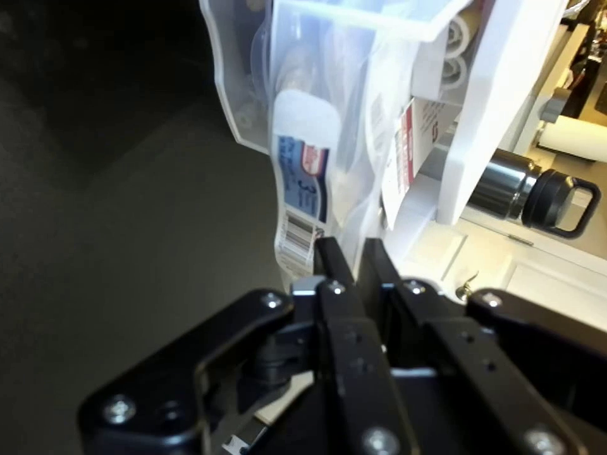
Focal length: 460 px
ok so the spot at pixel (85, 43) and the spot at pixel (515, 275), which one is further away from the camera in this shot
The spot at pixel (515, 275) is further away.
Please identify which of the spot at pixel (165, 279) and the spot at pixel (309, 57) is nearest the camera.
It looks like the spot at pixel (309, 57) is nearer.
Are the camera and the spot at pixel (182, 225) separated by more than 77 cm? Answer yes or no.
No.
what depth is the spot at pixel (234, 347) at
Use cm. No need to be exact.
I'd estimate 10 cm.
